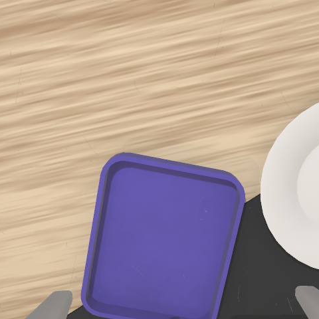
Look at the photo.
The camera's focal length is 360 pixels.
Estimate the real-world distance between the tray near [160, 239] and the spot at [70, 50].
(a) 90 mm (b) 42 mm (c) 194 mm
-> c
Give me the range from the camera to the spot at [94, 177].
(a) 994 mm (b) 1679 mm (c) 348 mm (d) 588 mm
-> c
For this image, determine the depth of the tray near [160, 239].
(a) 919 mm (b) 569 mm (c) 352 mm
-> c
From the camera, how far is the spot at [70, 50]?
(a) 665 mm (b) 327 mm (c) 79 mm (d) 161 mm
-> b
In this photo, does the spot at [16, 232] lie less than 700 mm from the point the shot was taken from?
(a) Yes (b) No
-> a
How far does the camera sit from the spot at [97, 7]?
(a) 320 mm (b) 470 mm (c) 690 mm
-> a
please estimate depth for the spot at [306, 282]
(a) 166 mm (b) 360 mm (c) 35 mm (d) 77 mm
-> b
